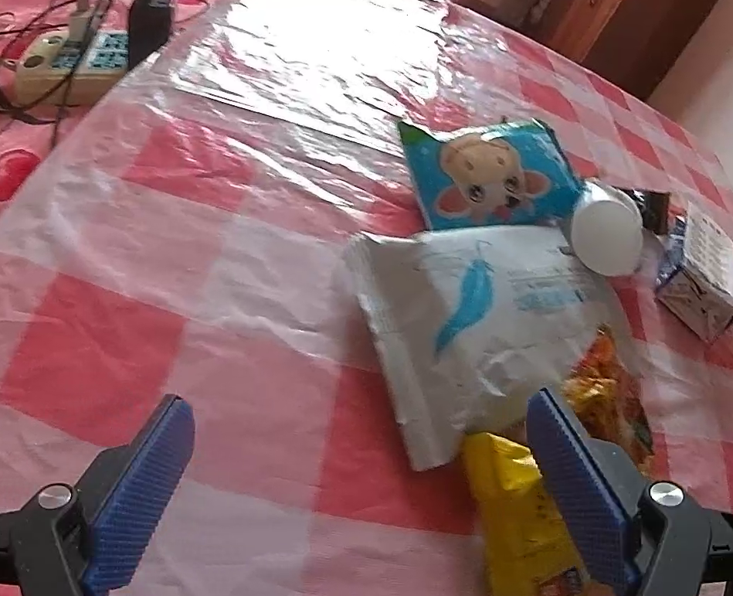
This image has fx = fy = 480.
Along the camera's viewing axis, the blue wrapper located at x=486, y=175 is 8.9 in out.
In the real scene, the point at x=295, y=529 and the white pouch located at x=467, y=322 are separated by 3.6 in, point to point.
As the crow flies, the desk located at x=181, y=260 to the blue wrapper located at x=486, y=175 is 5.9 in.
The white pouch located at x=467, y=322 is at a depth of 6.6 in.
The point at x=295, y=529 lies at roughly 5.2 in from the camera.
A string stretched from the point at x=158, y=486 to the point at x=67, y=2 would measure 25.1 in.
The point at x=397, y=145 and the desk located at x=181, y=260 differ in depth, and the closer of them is the desk located at x=181, y=260.
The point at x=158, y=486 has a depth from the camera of 3.5 in.
